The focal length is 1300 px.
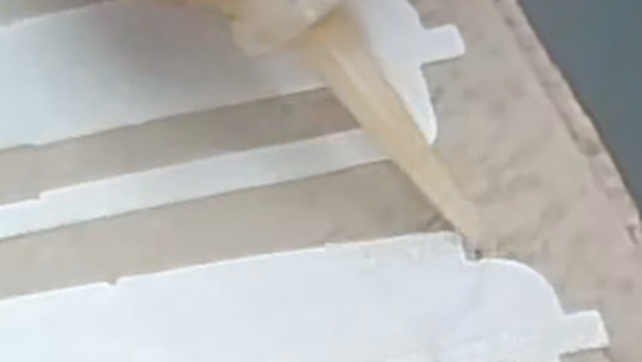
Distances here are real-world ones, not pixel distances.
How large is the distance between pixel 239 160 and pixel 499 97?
61 millimetres

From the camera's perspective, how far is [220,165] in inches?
11.46

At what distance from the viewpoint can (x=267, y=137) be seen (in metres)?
0.294

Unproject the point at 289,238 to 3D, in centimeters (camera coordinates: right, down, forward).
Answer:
(-0.7, 1.3, 28.6)

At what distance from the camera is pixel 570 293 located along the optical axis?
28.1 centimetres

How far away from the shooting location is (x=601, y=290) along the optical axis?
28.1 cm

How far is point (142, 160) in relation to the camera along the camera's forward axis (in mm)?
291

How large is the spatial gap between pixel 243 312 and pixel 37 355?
45 millimetres

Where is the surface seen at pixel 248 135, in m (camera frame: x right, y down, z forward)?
(-0.017, -0.010, 0.294)

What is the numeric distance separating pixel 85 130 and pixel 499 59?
9.6cm

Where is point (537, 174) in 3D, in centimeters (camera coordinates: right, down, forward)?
(4.8, -0.1, 29.2)

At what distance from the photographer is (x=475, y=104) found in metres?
0.298

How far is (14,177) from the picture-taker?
0.290 m

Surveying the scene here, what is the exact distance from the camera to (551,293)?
28.1 cm

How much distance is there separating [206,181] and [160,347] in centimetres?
3.9

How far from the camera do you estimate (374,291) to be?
0.282 meters

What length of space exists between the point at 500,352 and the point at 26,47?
0.129 metres

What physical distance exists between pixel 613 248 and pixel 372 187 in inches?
2.10
